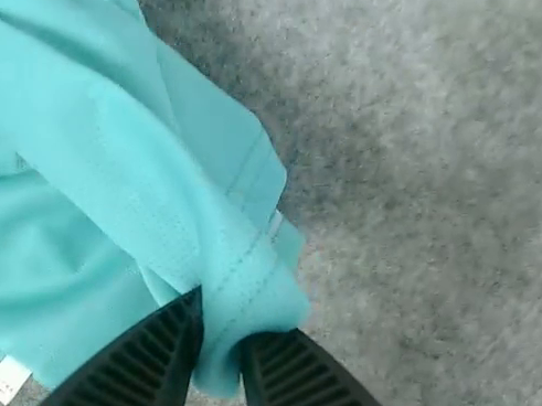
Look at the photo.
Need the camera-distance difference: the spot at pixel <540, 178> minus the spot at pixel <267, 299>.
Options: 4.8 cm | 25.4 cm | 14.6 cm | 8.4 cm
14.6 cm

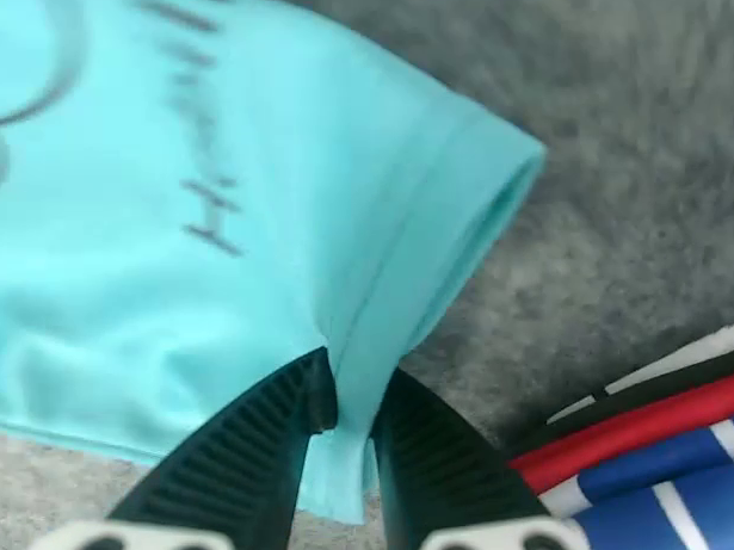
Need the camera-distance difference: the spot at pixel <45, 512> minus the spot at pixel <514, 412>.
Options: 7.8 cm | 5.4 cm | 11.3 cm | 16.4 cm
5.4 cm

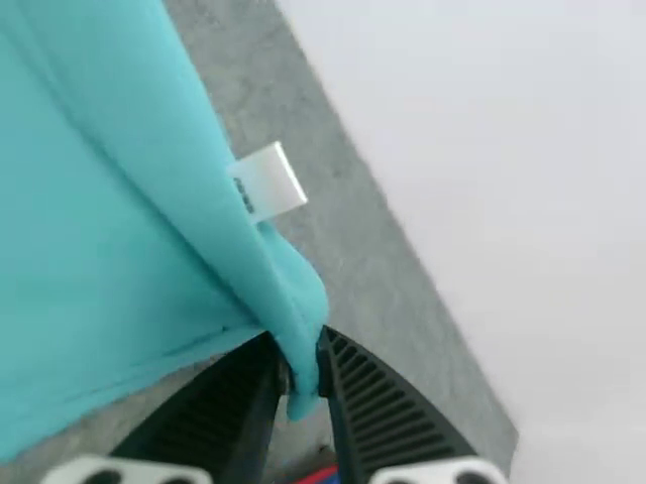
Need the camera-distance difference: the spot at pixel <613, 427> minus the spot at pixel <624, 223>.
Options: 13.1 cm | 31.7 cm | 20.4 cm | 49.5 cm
13.1 cm

